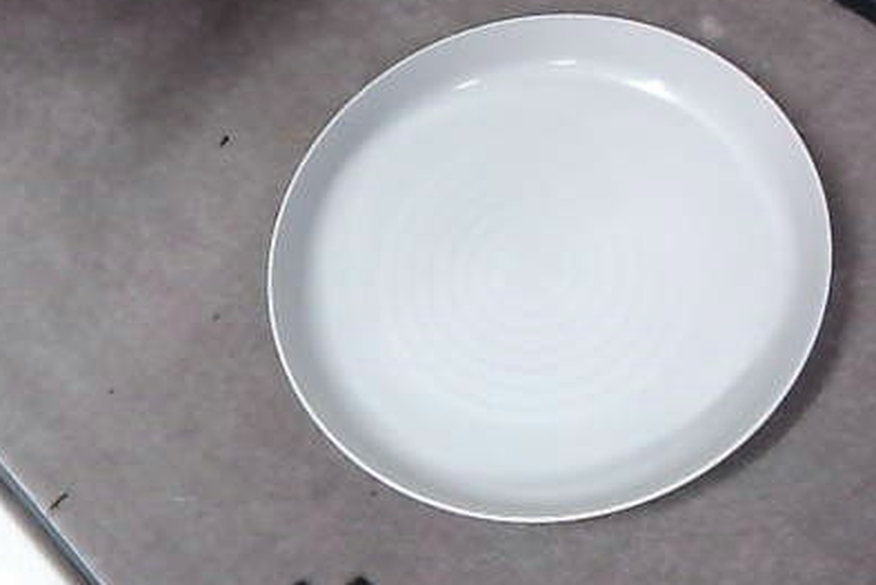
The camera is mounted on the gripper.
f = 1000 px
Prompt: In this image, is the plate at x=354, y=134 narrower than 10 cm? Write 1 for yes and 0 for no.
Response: 0

